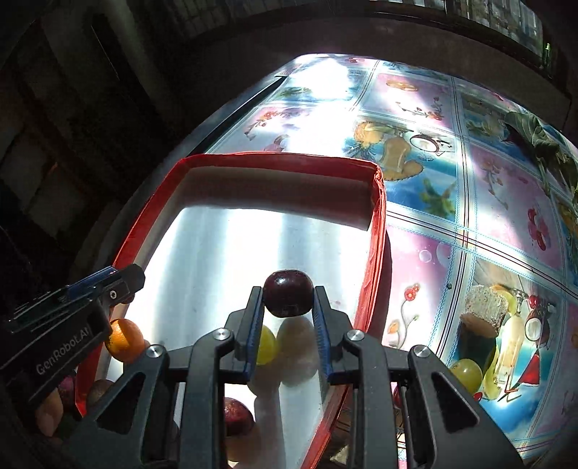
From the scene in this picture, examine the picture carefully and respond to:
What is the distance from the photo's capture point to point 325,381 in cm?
10.9

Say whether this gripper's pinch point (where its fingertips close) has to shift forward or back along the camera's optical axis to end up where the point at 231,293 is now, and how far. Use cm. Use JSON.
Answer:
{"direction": "forward", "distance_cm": 2.0}

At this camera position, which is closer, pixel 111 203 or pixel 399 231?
pixel 399 231

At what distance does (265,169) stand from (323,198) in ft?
0.195

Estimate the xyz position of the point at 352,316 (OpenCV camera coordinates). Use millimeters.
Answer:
(40, 48, 125)

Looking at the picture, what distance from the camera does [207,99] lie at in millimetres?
1343

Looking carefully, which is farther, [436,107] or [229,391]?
[436,107]

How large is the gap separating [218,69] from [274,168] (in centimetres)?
146.3

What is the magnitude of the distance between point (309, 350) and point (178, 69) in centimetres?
185.2

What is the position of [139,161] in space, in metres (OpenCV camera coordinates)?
(-1.008, -0.523, 1.223)

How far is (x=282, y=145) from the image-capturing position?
0.229 meters

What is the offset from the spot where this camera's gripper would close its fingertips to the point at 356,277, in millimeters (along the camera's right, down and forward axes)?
(44, -11, 7)

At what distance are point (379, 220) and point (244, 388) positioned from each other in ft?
0.436

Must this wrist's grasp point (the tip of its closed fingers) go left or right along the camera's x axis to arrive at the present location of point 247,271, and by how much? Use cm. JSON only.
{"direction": "left", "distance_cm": 2.8}

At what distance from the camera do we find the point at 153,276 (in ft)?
0.570

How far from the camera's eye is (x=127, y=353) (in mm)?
117

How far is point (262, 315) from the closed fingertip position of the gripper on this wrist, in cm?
2.7

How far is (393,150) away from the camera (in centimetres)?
18.8

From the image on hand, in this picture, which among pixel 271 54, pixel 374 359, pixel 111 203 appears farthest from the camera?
pixel 111 203

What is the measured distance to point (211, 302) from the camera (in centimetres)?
14.9

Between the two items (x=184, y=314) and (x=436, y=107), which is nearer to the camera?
(x=184, y=314)

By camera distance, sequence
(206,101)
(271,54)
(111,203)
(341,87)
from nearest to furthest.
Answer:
(341,87) < (271,54) < (111,203) < (206,101)

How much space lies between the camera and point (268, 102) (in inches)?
11.81

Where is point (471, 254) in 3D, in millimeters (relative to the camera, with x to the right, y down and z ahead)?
(135, 12, 120)

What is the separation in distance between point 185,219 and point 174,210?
0.023m

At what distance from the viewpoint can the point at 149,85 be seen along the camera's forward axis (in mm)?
1091

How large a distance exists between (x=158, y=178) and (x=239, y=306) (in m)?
0.215
